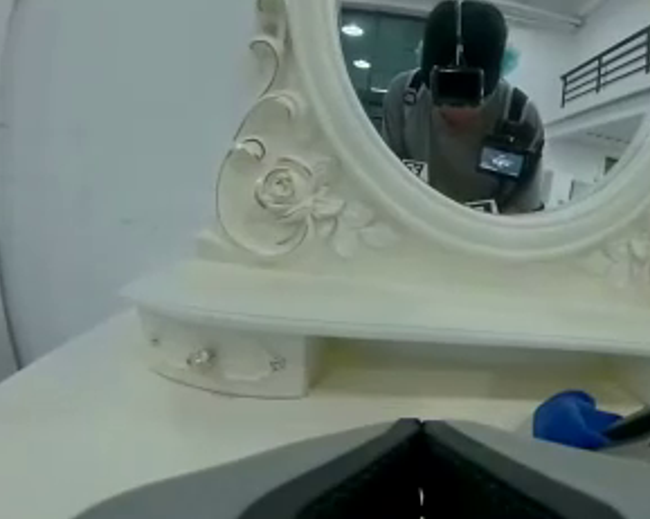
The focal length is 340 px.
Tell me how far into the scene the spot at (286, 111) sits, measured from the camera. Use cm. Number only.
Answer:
36.5
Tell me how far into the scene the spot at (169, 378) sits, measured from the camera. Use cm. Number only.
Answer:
34.1
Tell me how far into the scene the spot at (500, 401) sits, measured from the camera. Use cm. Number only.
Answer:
30.6
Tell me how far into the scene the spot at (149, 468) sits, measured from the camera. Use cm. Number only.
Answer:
23.0
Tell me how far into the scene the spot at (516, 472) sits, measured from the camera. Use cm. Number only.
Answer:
6.2
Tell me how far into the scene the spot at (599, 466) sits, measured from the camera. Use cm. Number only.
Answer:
5.5
